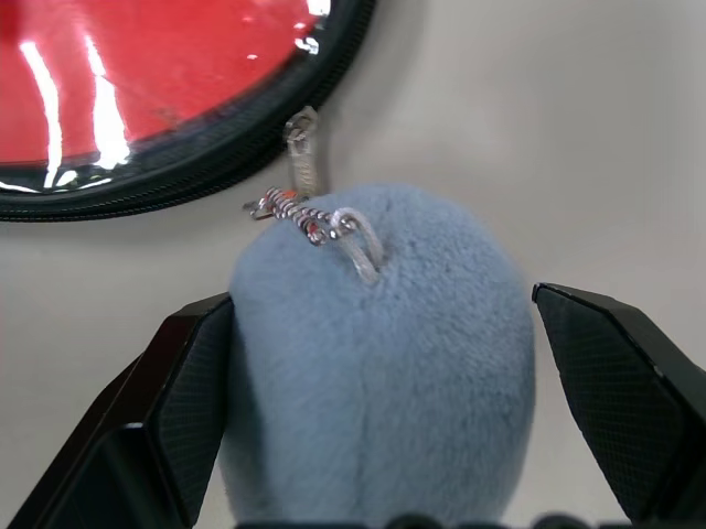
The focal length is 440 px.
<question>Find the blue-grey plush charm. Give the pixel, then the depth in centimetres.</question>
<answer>375,375, 7 cm</answer>
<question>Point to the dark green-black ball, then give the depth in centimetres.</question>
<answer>I can't spot any dark green-black ball.</answer>
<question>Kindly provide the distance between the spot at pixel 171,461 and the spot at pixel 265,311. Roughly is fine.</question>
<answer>Approximately 3 cm.</answer>
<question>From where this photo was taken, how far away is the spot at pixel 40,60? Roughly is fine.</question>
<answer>Approximately 12 cm.</answer>
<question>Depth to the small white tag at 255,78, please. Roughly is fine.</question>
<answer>I don't see the small white tag anywhere in the frame.</answer>
